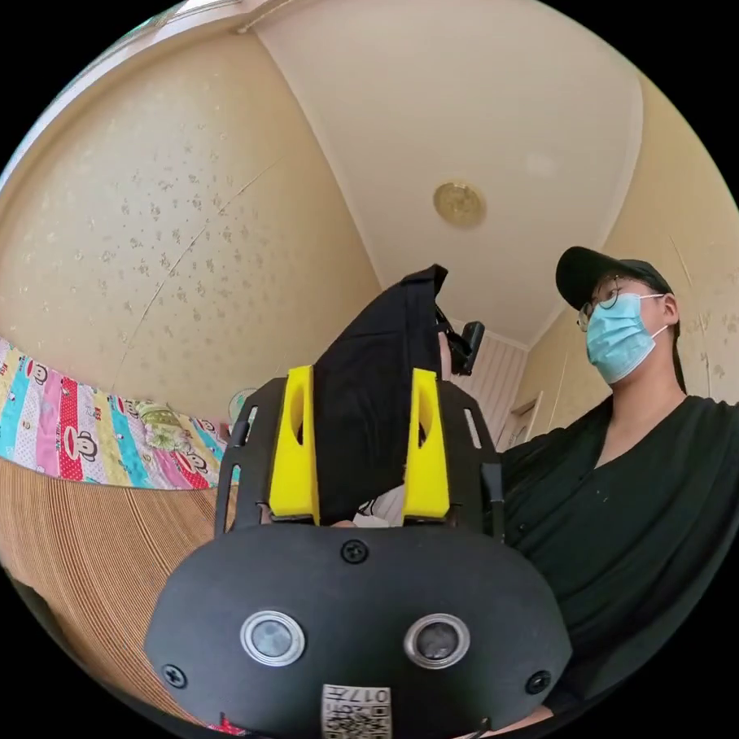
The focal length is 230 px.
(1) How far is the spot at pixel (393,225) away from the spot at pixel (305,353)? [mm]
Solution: 1484
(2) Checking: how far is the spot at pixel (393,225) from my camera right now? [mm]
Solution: 1937
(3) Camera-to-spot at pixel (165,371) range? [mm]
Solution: 1025
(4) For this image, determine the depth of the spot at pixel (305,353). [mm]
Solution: 2071
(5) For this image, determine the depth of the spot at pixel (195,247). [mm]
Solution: 947
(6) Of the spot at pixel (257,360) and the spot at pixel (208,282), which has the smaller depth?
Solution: spot at pixel (208,282)
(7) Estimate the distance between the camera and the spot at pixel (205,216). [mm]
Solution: 907
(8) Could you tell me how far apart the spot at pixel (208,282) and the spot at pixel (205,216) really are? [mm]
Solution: 397
